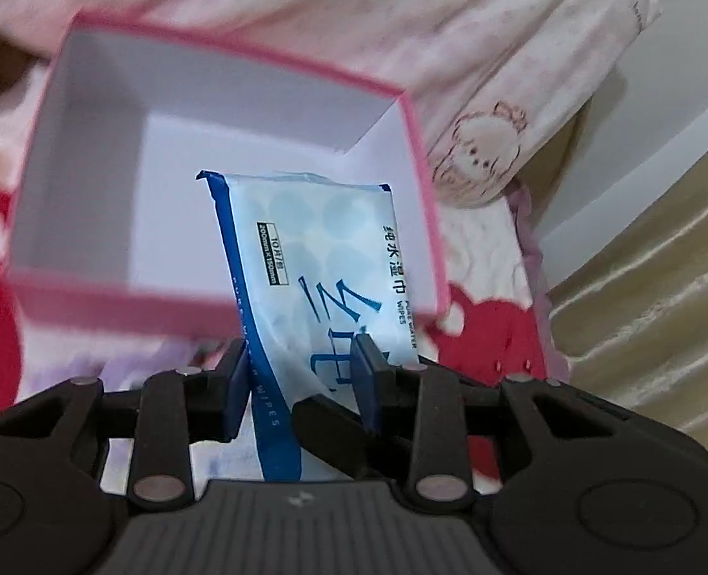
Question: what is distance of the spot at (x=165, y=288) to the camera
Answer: 34.5 cm.

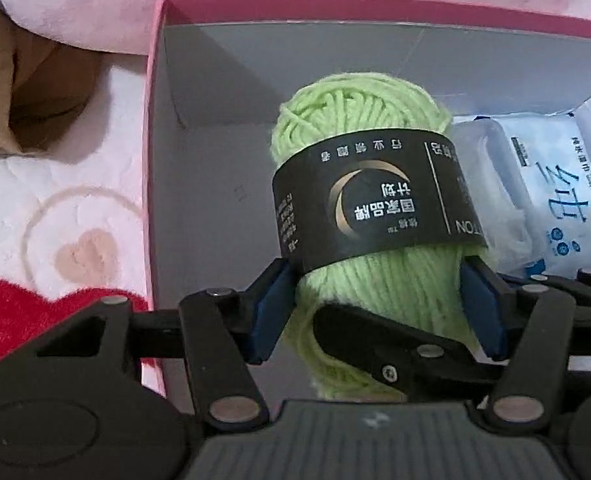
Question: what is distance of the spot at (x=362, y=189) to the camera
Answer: 14.5 cm.

